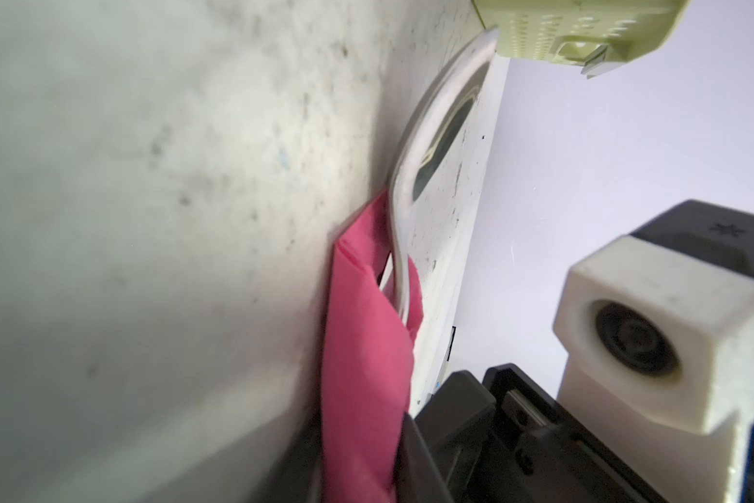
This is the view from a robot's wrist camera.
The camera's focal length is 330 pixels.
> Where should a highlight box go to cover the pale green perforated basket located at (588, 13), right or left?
Right
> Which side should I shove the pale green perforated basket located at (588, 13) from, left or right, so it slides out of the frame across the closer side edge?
Left
